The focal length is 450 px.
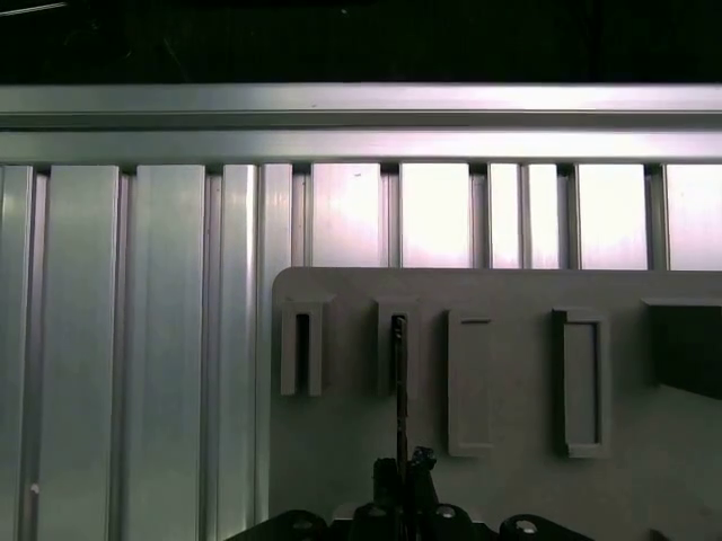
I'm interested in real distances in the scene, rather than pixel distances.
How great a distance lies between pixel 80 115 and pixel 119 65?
36.26 inches

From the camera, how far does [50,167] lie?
199mm

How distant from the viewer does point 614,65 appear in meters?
0.925

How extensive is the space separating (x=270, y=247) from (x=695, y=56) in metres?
1.135

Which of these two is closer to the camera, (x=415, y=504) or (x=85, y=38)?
(x=415, y=504)

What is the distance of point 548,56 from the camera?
93.1 centimetres

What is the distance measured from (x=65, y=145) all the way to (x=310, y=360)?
14.8 centimetres

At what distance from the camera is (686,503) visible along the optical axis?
0.186 meters

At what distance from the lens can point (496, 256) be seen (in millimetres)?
196

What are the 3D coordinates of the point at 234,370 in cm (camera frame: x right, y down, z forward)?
(-5.5, 4.1, 19.4)

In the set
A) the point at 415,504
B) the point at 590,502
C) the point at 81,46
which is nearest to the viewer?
the point at 415,504

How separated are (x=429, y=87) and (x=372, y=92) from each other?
0.025 meters

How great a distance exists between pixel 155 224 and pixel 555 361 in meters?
0.183

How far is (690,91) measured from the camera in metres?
0.199

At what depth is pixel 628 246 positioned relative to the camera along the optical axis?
0.643 feet

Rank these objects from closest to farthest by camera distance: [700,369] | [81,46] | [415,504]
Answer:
[415,504] → [700,369] → [81,46]

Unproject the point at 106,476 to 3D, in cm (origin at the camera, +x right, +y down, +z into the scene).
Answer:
(-11.0, 8.7, 19.1)

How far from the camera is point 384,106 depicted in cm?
19.7

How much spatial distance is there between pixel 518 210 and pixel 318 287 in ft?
0.310

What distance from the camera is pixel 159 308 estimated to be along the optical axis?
195mm

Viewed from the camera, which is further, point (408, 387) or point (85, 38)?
point (85, 38)

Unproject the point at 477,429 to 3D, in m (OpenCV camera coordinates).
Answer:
(0.047, 0.062, 0.178)

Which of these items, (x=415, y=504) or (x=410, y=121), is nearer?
(x=415, y=504)
